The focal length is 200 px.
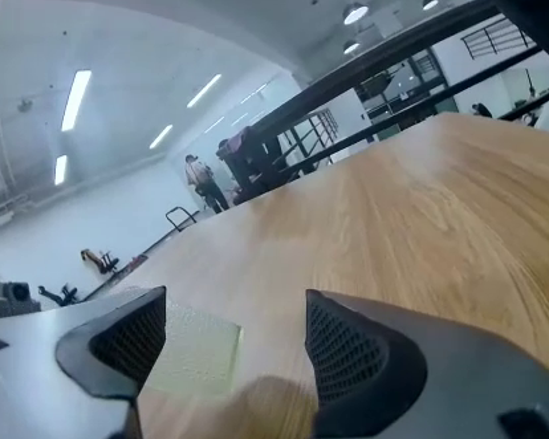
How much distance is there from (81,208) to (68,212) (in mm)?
387

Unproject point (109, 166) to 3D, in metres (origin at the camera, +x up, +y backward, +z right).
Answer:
(1.535, -4.657, -5.003)

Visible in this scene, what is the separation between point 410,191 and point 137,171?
703.4 cm

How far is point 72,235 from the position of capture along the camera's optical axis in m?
3.612

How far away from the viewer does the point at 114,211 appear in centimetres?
464.4

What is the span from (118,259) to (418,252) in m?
6.218

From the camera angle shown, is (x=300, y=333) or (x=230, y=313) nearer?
(x=300, y=333)

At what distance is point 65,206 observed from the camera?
3562 mm

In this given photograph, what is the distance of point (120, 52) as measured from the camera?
196.7 centimetres

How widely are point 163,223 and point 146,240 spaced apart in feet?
2.654

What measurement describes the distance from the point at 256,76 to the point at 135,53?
3.198 metres

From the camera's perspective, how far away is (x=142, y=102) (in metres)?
3.549

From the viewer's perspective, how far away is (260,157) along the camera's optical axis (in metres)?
0.854

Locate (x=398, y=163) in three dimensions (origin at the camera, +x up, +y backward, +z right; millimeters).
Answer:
(108, -384, 261)

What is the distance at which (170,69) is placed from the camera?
324.8 cm

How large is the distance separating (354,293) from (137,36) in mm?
4117

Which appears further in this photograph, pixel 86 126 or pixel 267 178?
pixel 86 126

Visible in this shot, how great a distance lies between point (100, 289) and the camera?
12.877 ft

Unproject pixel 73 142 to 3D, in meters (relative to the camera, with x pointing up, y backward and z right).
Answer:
(1.623, -2.846, -4.415)

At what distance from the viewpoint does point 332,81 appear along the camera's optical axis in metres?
0.607

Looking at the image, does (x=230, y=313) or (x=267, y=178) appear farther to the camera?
(x=267, y=178)

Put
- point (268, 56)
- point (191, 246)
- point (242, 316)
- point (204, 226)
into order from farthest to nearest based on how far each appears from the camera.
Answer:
1. point (268, 56)
2. point (204, 226)
3. point (191, 246)
4. point (242, 316)

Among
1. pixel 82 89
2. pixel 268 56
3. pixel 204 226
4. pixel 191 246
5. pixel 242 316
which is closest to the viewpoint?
pixel 242 316
